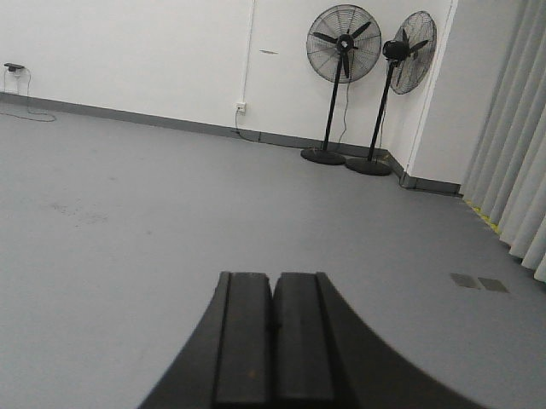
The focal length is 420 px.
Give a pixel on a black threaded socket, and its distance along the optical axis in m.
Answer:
No black threaded socket visible.
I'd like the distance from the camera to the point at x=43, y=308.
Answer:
1.43 meters.
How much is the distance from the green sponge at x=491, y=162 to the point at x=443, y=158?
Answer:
Not in view.
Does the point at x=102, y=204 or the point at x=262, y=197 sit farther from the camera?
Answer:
The point at x=262, y=197.
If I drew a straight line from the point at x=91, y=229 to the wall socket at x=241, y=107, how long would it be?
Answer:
2.09 meters.
